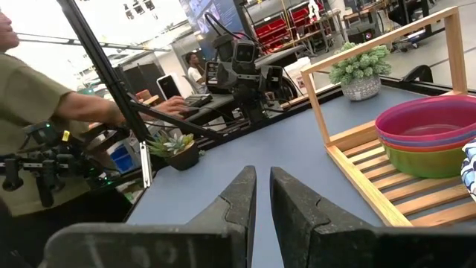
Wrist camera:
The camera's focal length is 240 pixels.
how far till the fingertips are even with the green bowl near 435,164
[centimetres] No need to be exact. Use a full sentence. Only counting the approach direction, the green bowl near 435,164 is forward of the fingertip plane by 15 cm.
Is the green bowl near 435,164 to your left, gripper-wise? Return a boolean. False
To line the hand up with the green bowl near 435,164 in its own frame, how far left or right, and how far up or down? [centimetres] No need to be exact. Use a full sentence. To line the gripper up with the green bowl near 435,164 in its own frame, it should move 22 cm right and 7 cm down.
